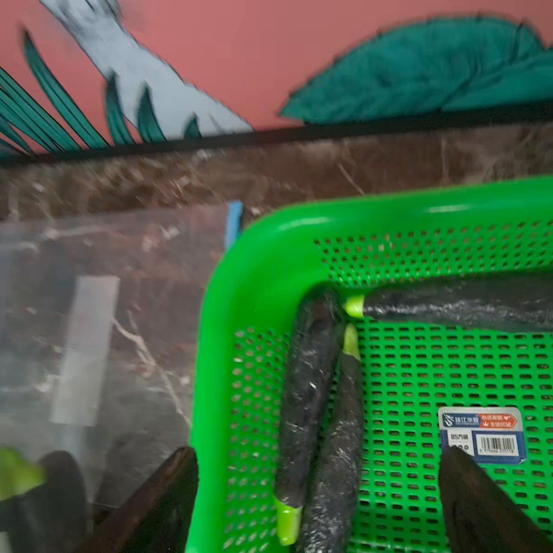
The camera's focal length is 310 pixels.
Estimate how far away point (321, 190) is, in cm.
29.6
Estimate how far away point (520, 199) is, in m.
0.162
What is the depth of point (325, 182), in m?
0.297
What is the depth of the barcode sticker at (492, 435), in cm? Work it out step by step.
Physical size ≈ 5.6 cm
Opposite edges: (440, 435), (523, 435)
Apparent size = 523 − 440 = 83 px
Distance from the camera = focal length × physical size / apparent size = 310 × 5.6 / 83 = 20.9 cm
